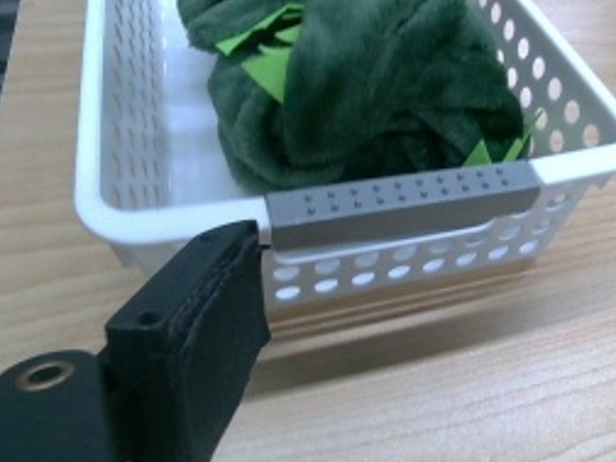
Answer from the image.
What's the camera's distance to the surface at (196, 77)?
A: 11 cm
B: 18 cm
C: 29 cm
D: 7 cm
C: 29 cm
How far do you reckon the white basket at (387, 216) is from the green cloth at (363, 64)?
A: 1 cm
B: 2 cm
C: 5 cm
C: 5 cm
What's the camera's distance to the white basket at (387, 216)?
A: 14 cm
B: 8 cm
A: 14 cm
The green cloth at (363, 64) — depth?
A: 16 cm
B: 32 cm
A: 16 cm
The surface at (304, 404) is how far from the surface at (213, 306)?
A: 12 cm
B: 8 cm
A: 12 cm
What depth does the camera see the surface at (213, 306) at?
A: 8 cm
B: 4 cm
A: 8 cm
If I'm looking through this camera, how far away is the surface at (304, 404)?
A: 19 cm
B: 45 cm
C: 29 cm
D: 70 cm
A: 19 cm
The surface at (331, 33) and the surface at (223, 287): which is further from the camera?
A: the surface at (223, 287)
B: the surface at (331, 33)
B: the surface at (331, 33)
